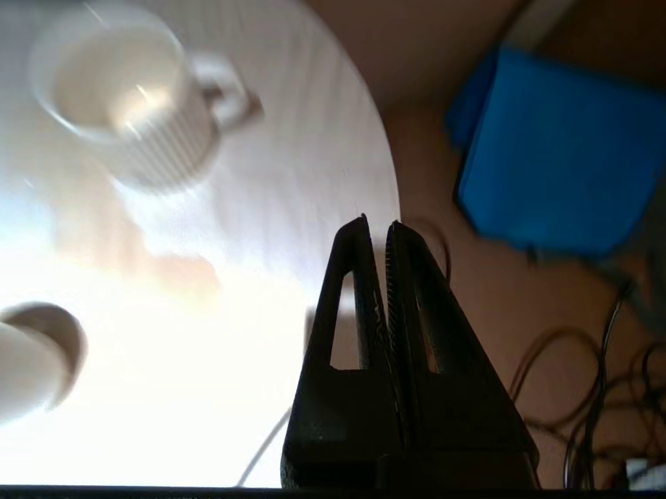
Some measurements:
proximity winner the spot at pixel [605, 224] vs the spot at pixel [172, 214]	the spot at pixel [172, 214]
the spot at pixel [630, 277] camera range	0.655 metres
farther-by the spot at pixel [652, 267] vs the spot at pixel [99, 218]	0.304 metres
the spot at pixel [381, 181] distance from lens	0.379 metres
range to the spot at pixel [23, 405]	0.278 metres
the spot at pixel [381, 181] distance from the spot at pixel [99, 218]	0.234 metres
